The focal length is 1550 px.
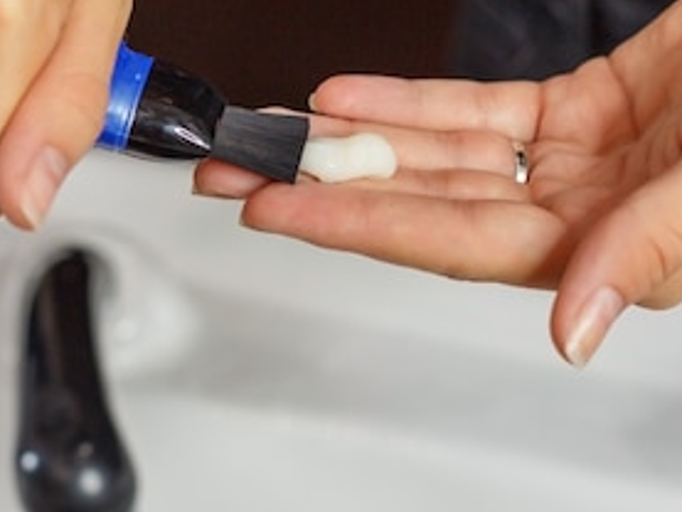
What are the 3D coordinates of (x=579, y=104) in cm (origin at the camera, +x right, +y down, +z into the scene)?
(7, -4, 43)

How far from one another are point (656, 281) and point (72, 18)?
133mm

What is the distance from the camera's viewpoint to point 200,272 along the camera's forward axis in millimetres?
521

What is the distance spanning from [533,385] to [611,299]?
178 millimetres

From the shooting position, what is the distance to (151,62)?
35 cm

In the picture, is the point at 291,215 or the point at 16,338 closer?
the point at 291,215

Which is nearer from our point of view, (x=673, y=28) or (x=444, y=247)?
(x=444, y=247)

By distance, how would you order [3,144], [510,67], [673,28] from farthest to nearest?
1. [510,67]
2. [673,28]
3. [3,144]

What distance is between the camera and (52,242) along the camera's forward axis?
517 mm

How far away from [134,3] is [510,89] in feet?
0.37

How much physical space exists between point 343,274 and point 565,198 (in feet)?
0.47

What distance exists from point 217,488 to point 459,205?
7.0 inches

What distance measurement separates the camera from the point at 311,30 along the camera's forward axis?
675mm

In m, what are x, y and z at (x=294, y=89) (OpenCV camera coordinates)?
(-0.02, -0.06, 0.58)

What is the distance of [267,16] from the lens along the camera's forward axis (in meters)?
0.68

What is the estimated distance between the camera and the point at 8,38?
0.99ft

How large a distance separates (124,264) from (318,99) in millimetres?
130

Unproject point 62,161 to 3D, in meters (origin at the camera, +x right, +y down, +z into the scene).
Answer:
(-0.06, -0.02, 0.31)

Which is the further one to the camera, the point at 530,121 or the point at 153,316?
the point at 153,316

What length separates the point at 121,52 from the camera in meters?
0.34

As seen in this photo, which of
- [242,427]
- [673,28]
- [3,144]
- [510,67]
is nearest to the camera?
[3,144]

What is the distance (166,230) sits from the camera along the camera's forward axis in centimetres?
53

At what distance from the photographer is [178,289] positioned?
0.52 metres
